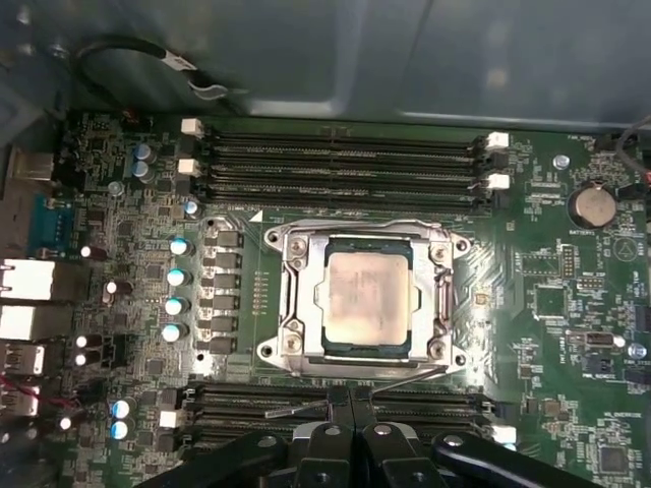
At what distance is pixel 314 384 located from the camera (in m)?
0.192

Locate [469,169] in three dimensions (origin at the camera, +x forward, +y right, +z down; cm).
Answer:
(20.2, 7.3, -4.0)

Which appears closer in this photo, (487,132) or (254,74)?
(254,74)

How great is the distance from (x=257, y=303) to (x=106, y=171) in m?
0.104

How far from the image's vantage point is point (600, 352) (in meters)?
0.196

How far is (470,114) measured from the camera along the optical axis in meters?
0.200

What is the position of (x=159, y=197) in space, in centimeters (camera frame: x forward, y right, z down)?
(20.4, -8.3, -2.6)

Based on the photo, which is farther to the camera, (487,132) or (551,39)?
(487,132)

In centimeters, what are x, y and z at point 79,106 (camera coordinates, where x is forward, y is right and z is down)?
(20.5, -12.5, -7.3)

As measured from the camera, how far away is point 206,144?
0.193 metres

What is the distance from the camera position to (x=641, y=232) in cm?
20.4

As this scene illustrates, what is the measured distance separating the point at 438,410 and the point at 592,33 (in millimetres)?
164

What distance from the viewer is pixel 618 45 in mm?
144

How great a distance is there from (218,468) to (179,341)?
0.113 metres

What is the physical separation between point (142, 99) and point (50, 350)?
12.6 centimetres

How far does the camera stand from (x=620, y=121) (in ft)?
0.656

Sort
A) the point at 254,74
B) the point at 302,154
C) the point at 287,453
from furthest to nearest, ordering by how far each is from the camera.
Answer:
the point at 302,154, the point at 254,74, the point at 287,453

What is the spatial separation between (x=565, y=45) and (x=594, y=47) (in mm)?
11

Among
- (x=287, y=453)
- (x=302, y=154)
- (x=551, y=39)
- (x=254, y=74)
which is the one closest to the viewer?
(x=287, y=453)

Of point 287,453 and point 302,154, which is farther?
point 302,154

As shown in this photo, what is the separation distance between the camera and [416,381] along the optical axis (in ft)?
0.632

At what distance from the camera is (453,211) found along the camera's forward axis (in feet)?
0.662

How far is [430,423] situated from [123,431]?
0.141 m
